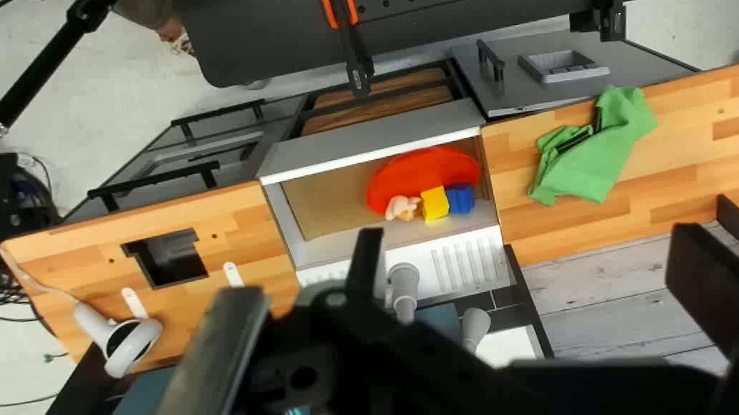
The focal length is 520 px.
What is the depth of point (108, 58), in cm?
121.6
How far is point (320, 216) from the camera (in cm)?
85.5
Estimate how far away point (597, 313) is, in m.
0.737
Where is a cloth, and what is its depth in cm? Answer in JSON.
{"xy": [590, 159], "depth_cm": 72.7}
